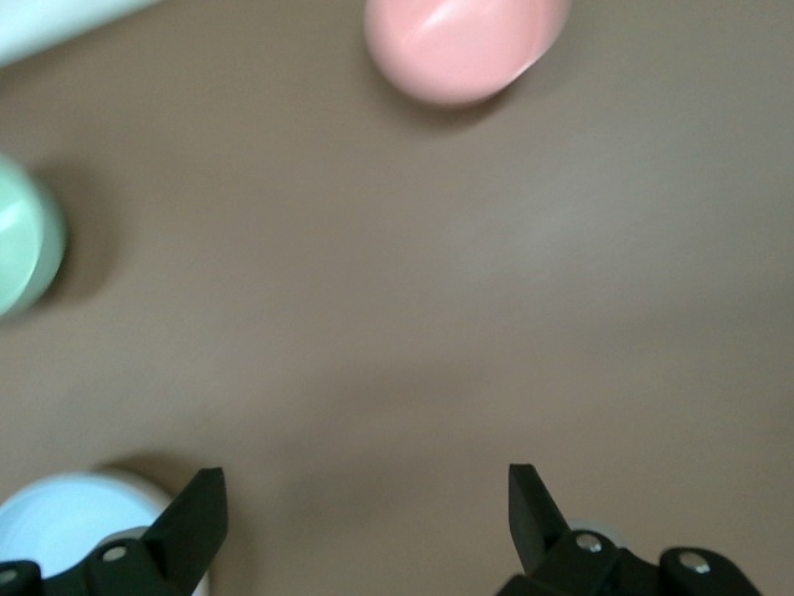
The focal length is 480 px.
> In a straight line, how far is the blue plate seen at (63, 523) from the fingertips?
approximately 37.2 cm
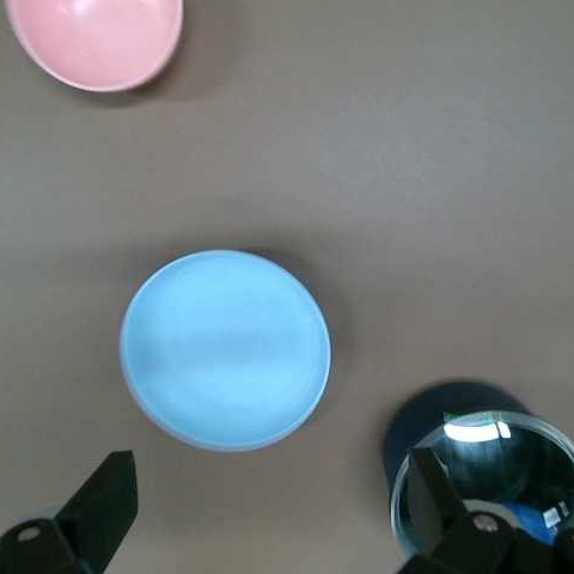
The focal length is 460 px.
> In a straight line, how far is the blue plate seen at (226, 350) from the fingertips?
approximately 28.5 cm
